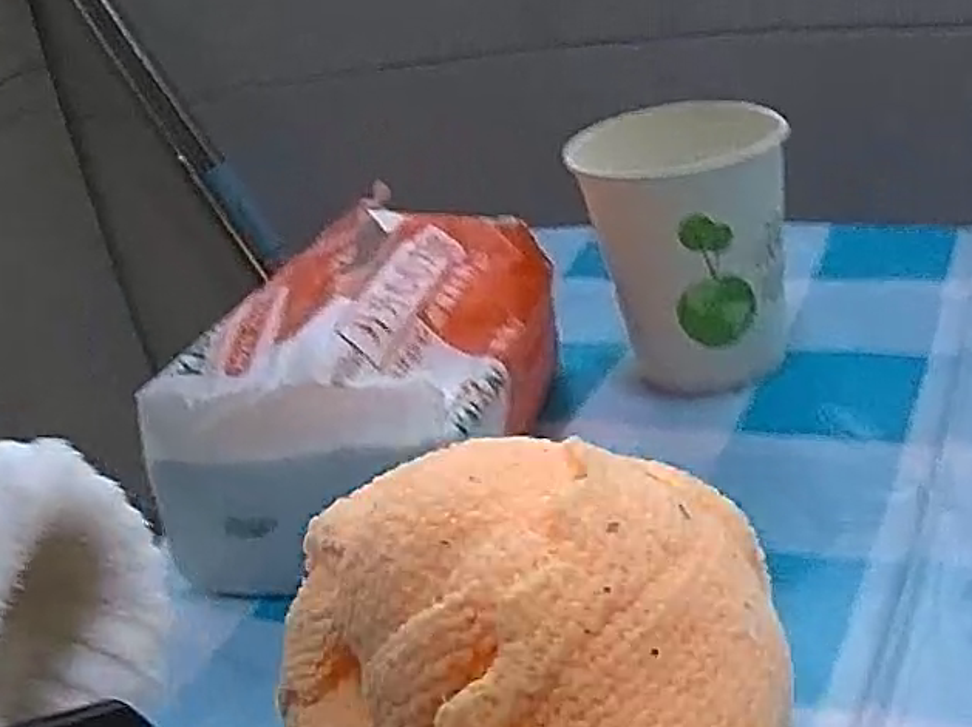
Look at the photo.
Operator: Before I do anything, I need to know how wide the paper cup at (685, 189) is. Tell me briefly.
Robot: My estimate is 5.4 cm.
